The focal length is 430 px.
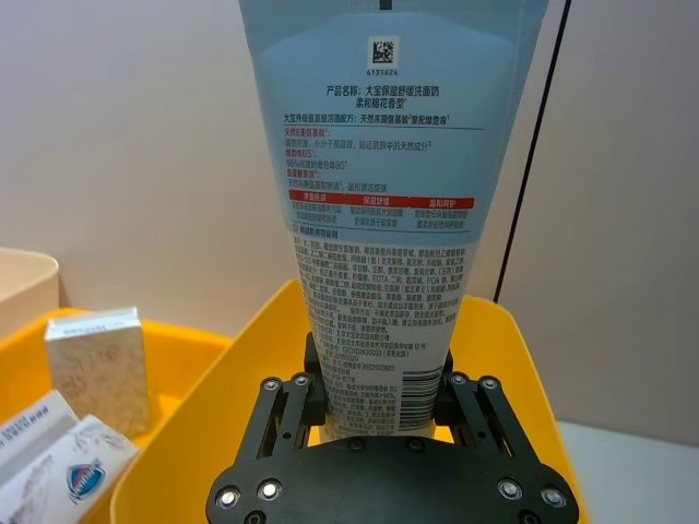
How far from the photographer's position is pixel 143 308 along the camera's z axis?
0.475 metres

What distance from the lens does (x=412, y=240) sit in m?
0.120

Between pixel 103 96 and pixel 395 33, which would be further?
pixel 103 96

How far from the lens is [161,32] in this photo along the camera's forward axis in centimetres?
36.8

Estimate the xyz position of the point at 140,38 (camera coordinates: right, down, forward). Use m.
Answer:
(-0.185, -0.196, 0.373)

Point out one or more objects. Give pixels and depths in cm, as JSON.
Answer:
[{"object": "tube", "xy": [377, 218], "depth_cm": 11.8}]

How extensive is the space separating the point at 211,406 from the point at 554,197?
31.1cm

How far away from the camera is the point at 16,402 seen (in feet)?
1.138

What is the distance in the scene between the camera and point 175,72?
0.378m

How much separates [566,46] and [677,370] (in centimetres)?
30.7

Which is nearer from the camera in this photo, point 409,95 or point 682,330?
point 409,95

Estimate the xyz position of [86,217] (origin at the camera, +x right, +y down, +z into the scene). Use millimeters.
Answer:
(-278, -46, 446)

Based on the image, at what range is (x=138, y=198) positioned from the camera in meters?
0.428

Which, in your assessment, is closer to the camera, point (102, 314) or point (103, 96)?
point (102, 314)

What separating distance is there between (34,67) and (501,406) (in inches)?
19.25

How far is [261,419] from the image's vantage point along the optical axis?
13.8 centimetres

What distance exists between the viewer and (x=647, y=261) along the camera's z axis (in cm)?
36.6
